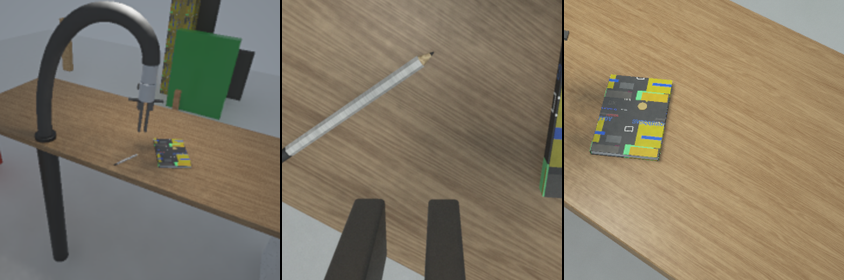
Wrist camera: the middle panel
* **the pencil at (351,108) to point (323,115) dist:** 2.2 cm.
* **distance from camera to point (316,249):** 132.8 cm.
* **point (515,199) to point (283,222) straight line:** 113.1 cm.
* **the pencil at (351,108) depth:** 27.0 cm.
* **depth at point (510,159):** 28.2 cm.
